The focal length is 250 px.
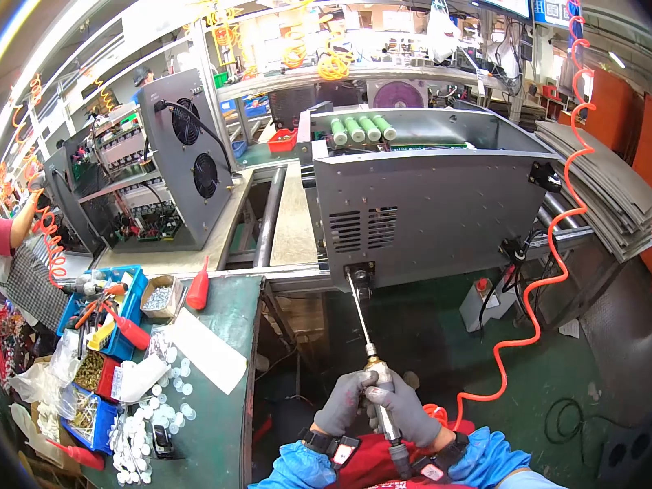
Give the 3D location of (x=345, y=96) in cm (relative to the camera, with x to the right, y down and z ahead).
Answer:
(13.8, -110.5, 163.5)

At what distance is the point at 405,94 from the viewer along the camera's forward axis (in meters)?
1.057

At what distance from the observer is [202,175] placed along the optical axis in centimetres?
69.4

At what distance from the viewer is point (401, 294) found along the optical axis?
50.75 inches

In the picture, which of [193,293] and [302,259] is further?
[302,259]

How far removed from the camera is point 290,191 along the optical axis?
89.3cm

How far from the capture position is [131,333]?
432 millimetres

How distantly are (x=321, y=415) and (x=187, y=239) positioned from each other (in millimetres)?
676

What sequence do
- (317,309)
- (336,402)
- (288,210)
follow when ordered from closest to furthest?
(336,402)
(288,210)
(317,309)

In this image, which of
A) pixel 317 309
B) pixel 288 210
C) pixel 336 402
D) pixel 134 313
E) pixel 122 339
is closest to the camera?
pixel 336 402

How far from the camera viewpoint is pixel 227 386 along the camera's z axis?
0.404 meters

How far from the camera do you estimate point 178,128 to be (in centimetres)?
55.4

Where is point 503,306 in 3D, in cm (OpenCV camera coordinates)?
(101.2, 36.1, 114.3)

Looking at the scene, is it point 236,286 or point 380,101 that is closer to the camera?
point 236,286

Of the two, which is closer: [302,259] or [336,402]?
[336,402]

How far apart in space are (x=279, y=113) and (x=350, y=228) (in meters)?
1.177

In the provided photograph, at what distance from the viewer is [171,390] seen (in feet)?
1.294

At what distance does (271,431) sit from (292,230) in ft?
2.165

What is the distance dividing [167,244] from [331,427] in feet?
2.529

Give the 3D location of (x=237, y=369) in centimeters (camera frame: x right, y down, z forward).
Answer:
(-17.5, 24.7, 42.7)

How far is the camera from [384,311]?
4.227ft

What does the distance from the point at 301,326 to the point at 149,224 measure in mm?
750

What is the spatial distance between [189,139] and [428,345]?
144.7 centimetres
